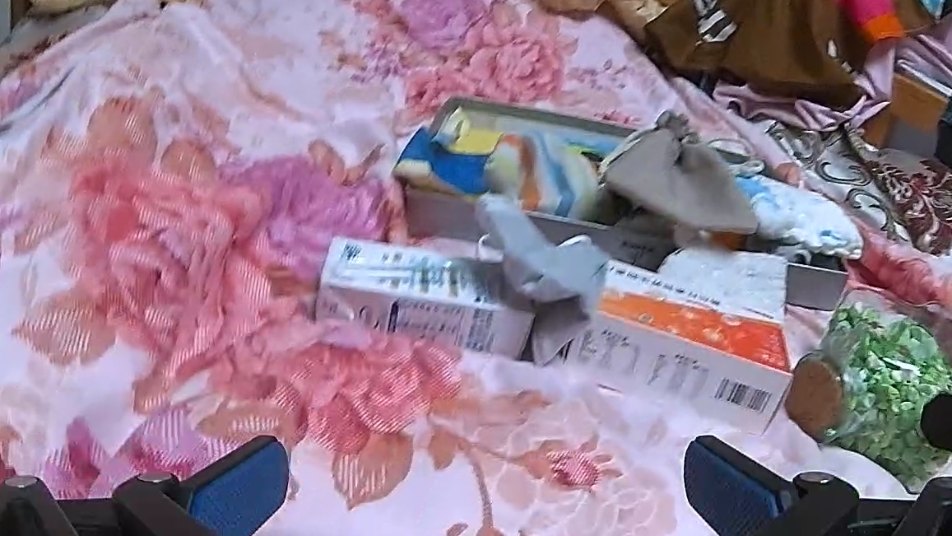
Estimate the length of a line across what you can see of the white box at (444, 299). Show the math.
Real size ≈ 11.3 cm
Edges: (321, 277), (532, 316)
Size in the image = √((532 − 321)² + (316 − 277)²) = 215 px
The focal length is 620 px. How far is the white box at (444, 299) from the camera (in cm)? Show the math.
Depth = focal length × real size / size in the image = 620 × 11.3 / 215 = 32.6 cm
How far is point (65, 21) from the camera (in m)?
0.523
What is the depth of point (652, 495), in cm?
26.0
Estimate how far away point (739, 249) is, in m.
0.459
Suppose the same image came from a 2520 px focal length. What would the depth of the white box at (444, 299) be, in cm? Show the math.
Depth = focal length × real size / size in the image = 2520 × 11.3 / 215 = 132.4 cm
